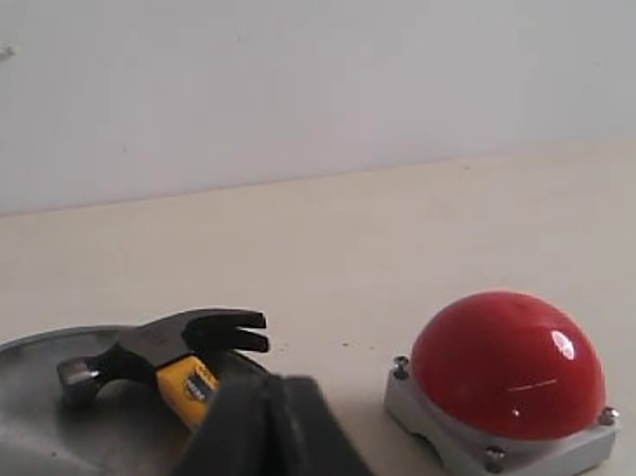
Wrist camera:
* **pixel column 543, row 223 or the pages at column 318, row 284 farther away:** no pages visible
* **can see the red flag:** false
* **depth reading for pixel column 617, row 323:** 22 inches
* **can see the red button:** true
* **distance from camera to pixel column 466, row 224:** 27 inches
